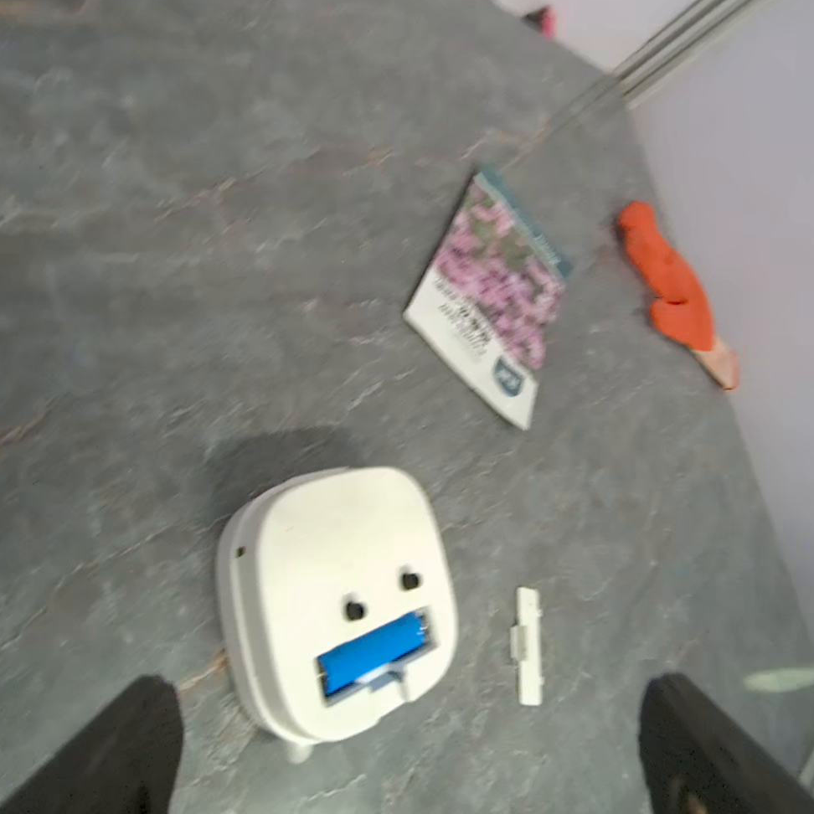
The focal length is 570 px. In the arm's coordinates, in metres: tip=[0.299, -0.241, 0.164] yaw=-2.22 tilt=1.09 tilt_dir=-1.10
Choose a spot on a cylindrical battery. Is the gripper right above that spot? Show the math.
Cylindrical battery: at (375, 653)
Going straight down, the gripper lands at: (136, 692)
Error right in the picture ~ 0.077 m
Error up in the picture ~ 0.012 m
Picture right, in the arm's axes = (cos(yaw), sin(yaw)) = (cos(-2.22), sin(-2.22)) = (-0.605, -0.797)
Picture up, in the arm's axes = (-sin(yaw), cos(yaw)) = (0.797, -0.605)
Move = error right * picture right + error up * picture up = 0.077 * (-0.605, -0.797) + 0.012 * (0.797, -0.605) = (-0.037, -0.069) m
Target = tip + move = (0.299, -0.241) + (-0.037, -0.069) = (0.262, -0.310) m
Length of the move = sqrt((-0.037)**2 + (-0.069)**2) = 0.078 m
Lined up (within 0.02 m)? 0.078 >= 0.02, so no
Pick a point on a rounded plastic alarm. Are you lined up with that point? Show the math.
Rounded plastic alarm: at (337, 532)
Going straight down, the gripper lands at: (136, 692)
Error right in the picture ~ 0.054 m
Error up in the picture ~ 0.052 m
Picture right, in the arm's axes = (cos(yaw), sin(yaw)) = (cos(-2.22), sin(-2.22)) = (-0.605, -0.797)
Picture up, in the arm's axes = (-sin(yaw), cos(yaw)) = (0.797, -0.605)
Move = error right * picture right + error up * picture up = 0.054 * (-0.605, -0.797) + 0.052 * (0.797, -0.605) = (0.009, -0.074) m
Target = tip + move = (0.299, -0.241) + (0.009, -0.074) = (0.308, -0.315) m
Length of the move = sqrt(0.009**2 + (-0.074)**2) = 0.075 m
Lined up (within 0.02 m)? 0.075 >= 0.02, so no
